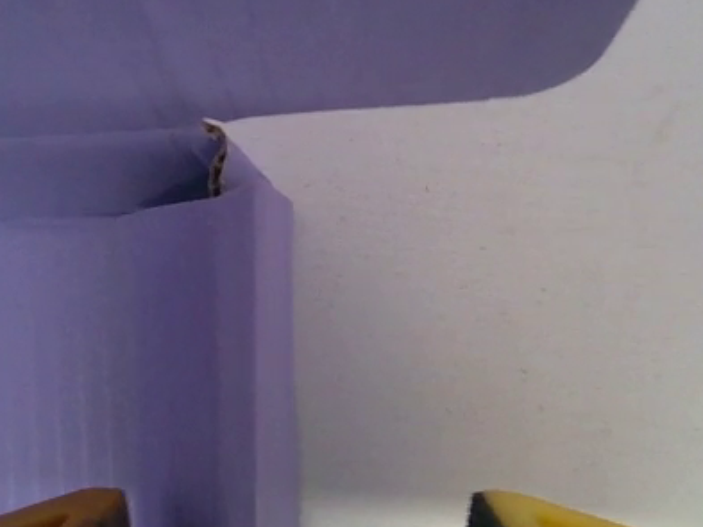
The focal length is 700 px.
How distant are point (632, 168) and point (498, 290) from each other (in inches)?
1.19

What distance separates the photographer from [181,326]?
11.9 cm

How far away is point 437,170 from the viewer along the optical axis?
0.394 ft

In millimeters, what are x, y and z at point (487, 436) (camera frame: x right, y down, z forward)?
(23, 30, 122)

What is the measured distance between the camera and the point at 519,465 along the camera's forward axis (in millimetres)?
122

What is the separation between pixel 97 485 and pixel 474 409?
0.223 ft

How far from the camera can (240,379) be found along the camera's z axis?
0.118m

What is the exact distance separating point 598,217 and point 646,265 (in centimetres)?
1.2

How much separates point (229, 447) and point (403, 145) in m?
0.059

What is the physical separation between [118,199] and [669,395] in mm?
100

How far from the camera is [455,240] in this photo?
0.396 feet

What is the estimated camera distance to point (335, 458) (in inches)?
4.79

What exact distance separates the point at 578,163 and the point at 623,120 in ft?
0.034

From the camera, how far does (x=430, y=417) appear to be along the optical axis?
122 mm

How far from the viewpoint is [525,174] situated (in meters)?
0.120

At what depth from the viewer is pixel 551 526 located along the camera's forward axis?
8.3 centimetres

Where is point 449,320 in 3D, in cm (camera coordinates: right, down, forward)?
(1.7, 1.0, 12.1)

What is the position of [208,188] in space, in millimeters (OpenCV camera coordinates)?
(-25, -13, 118)
